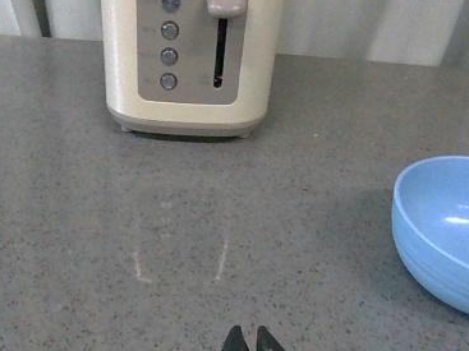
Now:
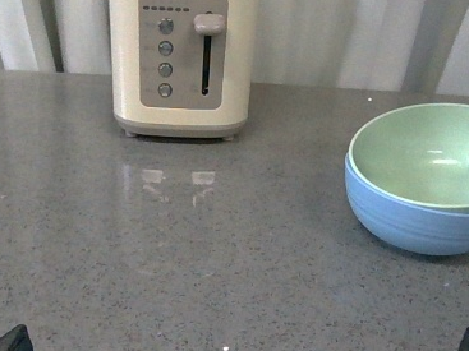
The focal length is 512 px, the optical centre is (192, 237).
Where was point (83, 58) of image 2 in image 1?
[72, 19]
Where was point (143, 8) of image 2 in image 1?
out of view
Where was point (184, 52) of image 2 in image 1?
[193, 36]
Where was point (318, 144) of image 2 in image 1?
[350, 144]
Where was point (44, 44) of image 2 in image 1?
[26, 4]
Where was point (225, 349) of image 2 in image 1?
out of view
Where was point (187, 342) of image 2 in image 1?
out of view
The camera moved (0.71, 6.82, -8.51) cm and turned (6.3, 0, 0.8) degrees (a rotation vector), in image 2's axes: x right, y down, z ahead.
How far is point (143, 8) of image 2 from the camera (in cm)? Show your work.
Match in image 1: out of view, so can't triangulate
Estimated depth: about 48.7 cm
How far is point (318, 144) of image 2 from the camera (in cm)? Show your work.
Match in image 1: (350, 144)
Lens distortion: small
Corrected for the turn = (350, 144) rotated by (-6.3, 0, -0.8) degrees = (347, 199)
Shift in y = 199 - 144 = 55 px
Pixels from centre = 199 - 237 = -38 px
Depth = (focal length * move down - pixels from centre * move ahead) / shift = (512 * 6.82 - (-38) * (-8.51)) / 55 = (3491.84 - 323.38) / 55 = 3168.46 / 55 = 57.6 cm
